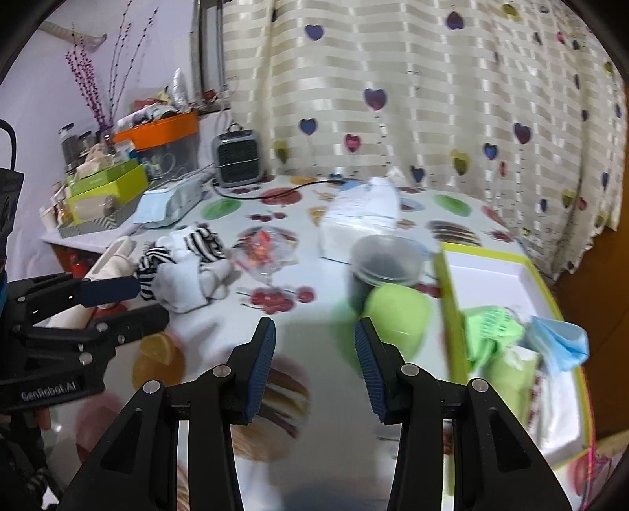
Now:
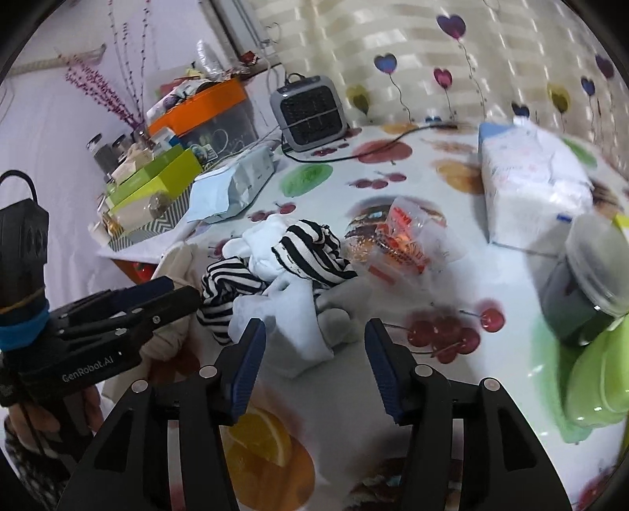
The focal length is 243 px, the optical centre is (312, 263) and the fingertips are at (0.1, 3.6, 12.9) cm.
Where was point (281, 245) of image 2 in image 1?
[189, 236]
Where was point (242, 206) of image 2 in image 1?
[173, 220]
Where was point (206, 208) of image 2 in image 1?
[148, 215]
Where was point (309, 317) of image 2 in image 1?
[194, 276]
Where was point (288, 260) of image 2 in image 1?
[190, 243]
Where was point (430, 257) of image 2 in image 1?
[274, 260]
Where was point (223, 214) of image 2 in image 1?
[159, 222]
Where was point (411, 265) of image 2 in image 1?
[259, 261]
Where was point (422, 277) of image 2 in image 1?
[266, 270]
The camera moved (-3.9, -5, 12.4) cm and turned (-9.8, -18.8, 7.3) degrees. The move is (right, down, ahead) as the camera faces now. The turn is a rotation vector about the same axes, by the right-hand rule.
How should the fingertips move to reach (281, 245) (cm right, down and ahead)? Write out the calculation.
In image 1: (189, 236)
Lens distortion: too large to triangulate
Estimated depth ≈ 13.3 cm
Right of the camera = (x − centre x) × depth / focal length = (281 − 312) × 13.3 / 243 = -1.7 cm
Down from the camera = (y − centre y) × depth / focal length = (245 − 263) × 13.3 / 243 = -1.0 cm
Offset = (right, down, depth) − fingertips = (-1.7, -1.0, 13.3) − (0.1, 3.6, 12.9) = (-1.8, -4.6, 0.4) cm
Is that point where the fingertips would close? no
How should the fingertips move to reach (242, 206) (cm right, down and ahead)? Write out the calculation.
In image 1: (173, 220)
Lens distortion: too large to triangulate
Estimated depth ≈ 31.3 cm
Right of the camera ≈ -9.5 cm
Down from the camera ≈ -7.7 cm
Offset = (right, down, depth) − fingertips = (-9.5, -7.7, 31.3) − (0.1, 3.6, 12.9) = (-9.6, -11.3, 18.4) cm
Is that point where the fingertips would close? no
